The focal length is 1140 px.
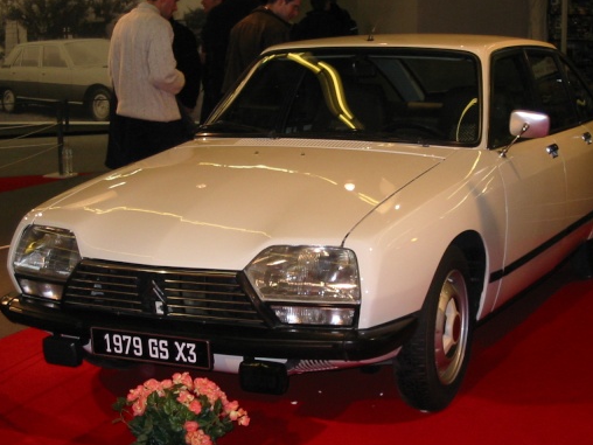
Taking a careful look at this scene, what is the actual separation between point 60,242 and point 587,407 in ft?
7.32

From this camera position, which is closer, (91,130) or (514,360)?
(514,360)

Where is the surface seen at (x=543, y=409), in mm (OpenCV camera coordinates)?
(1008, 763, 4648)

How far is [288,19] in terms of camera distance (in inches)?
324

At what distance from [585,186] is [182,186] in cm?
250

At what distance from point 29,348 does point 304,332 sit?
6.87ft

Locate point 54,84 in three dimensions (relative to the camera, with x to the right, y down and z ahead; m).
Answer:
(-3.17, -1.80, 15.03)

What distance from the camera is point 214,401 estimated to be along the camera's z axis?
3942 mm

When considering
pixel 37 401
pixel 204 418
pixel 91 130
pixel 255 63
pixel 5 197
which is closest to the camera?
pixel 204 418

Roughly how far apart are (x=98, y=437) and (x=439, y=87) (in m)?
3.55

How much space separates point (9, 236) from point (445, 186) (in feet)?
15.8

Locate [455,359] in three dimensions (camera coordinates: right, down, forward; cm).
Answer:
(66, 56, 471)

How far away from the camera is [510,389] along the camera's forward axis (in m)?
4.90

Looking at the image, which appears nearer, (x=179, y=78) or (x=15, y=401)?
(x=15, y=401)

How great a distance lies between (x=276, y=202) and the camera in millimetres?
4377

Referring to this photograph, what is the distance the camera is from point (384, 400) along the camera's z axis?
4760mm

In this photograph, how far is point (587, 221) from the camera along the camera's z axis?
6.36 meters

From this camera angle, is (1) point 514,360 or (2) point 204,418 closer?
(2) point 204,418

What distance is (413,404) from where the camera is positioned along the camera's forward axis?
4.56 meters

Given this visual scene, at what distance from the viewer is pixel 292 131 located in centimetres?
560

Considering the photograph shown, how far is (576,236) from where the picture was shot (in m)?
6.17

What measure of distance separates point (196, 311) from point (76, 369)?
1.38 meters

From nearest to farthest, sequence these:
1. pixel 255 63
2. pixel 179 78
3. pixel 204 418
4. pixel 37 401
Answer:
pixel 204 418, pixel 37 401, pixel 255 63, pixel 179 78
